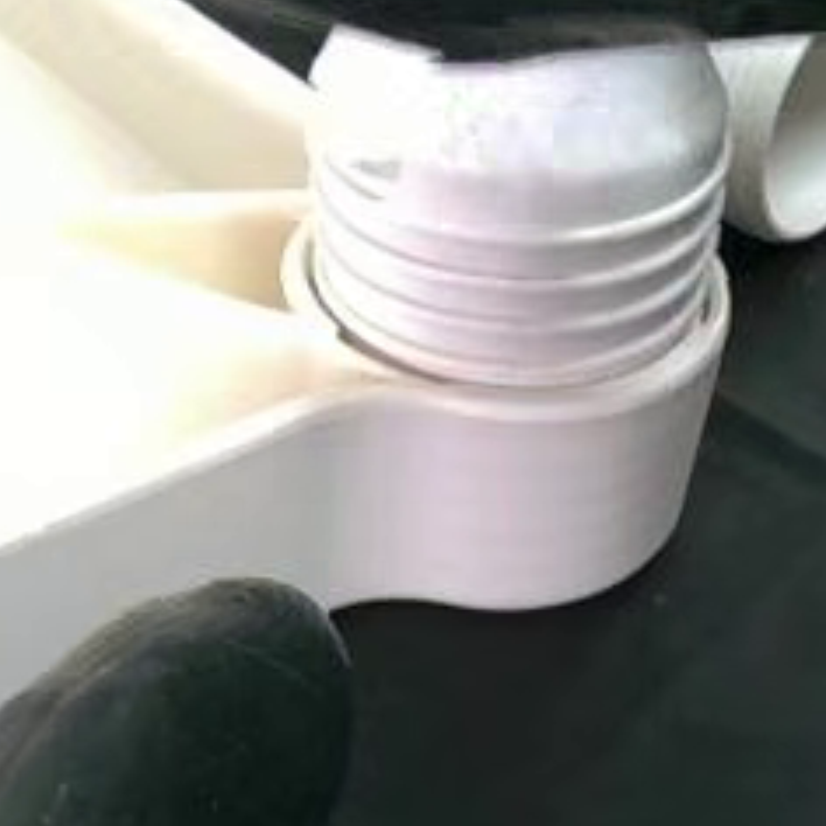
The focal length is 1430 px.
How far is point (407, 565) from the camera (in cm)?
17.6
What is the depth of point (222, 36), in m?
0.212
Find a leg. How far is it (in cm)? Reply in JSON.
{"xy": [523, 208], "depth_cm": 13.5}
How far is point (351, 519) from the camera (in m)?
0.165
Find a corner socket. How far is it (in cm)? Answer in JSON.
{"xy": [509, 439], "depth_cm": 15.8}
